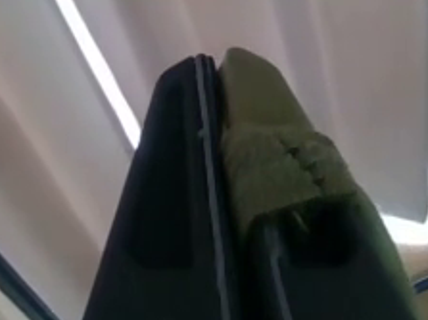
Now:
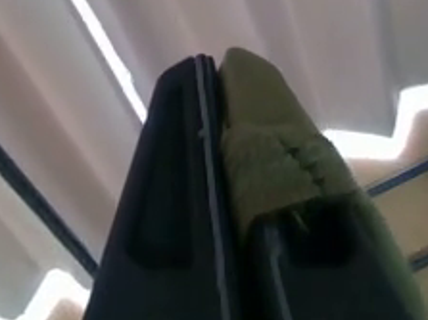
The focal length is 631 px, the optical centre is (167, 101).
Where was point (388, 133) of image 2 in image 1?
[421, 218]
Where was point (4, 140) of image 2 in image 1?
[16, 240]
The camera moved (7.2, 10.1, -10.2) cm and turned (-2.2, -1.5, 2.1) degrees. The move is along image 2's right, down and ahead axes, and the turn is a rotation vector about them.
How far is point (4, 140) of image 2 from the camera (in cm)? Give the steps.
In image 1: (16, 240)
Lens distortion: small
Without the rotation = (16, 240) rotated by (2.2, 1.5, -2.1) degrees = (39, 219)
Shift in y = 219 - 140 = 79 px
Pixels from centre = 219 - 101 = 118 px
Depth = (focal length * move down - pixels from centre * move ahead) / shift = (631 * 10.1 - 118 * (-10.2)) / 79 = (6373.1 - (-1203.6)) / 79 = 7576.7 / 79 = 95.9 cm
